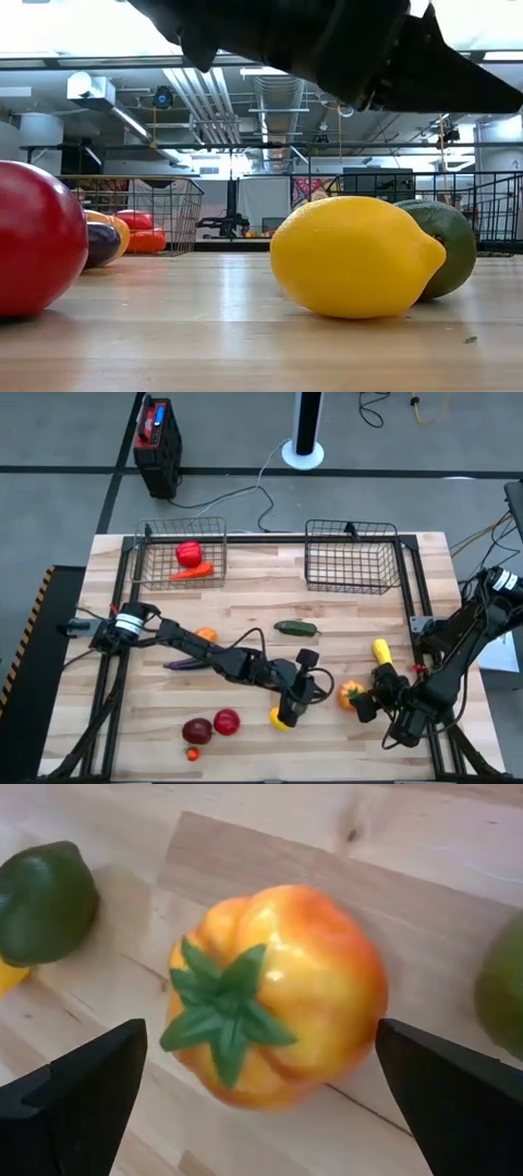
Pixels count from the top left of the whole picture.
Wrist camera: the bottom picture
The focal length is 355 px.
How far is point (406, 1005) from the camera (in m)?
0.14
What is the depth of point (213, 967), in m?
0.11
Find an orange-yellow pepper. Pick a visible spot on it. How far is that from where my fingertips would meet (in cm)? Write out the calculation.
Where the fingertips would meet: pixel (271, 1037), depth ≈ 10.9 cm
Orange-yellow pepper: pixel (270, 991), depth ≈ 10.3 cm
Forward = object depth - fingertip depth = 10.3 - 10.9 = -0.6 cm
Right of the fingertips ≈ -0.1 cm
Down from the fingertips ≈ -1.5 cm
Straight-line distance = √(forward² + right² + down²) = √((-0.6)² + (-0.1)² + (-1.5)²) = 1.6 cm
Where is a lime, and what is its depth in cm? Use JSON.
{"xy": [40, 902], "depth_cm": 18.2}
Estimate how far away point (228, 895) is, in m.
0.18
